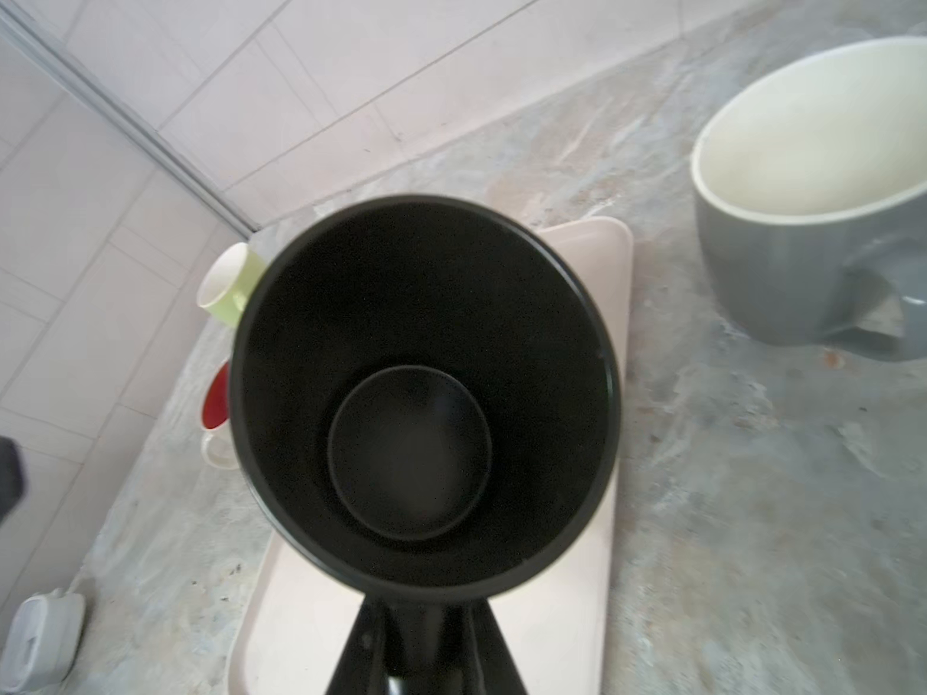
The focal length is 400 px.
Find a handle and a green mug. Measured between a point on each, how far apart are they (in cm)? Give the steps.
Handle: pixel (424, 655), depth ≈ 7.1 cm
Green mug: pixel (231, 279), depth ≈ 43.4 cm
Difference across the image ≈ 25.8 cm
Depth difference = 43.4 − 7.1 = 36.3 cm
Distance = √(difference across the image² + depth difference²) = √(25.8² + 36.3²) = 44.5 cm
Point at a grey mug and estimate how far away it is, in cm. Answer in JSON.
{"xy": [833, 163], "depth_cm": 17.6}
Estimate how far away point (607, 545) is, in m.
0.219
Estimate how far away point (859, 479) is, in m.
0.177
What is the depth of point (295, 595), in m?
0.324
